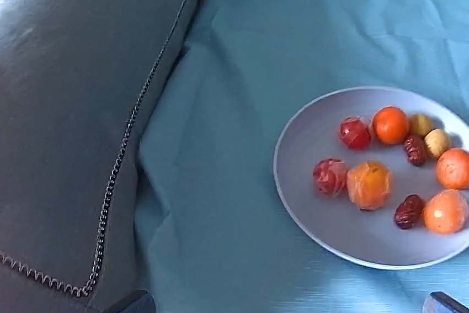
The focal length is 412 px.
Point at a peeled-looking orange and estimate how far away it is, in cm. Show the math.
Location: (446, 211)
Endpoints: (436, 194), (455, 233)
Size in pixels = √((455 - 436)² + (233 - 194)²) = 43 px
Physical size ≈ 3.5 cm
Depth = focal length × physical size / size in pixels = 412 × 3.5 / 43 = 33.5 cm
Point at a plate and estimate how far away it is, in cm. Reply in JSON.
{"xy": [304, 208], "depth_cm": 33.2}
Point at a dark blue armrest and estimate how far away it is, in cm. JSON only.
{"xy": [56, 104], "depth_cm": 27.0}
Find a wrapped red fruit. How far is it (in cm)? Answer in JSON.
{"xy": [355, 132], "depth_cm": 36.8}
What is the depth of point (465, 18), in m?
0.51
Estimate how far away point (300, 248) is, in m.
0.33
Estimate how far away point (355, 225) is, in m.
0.33
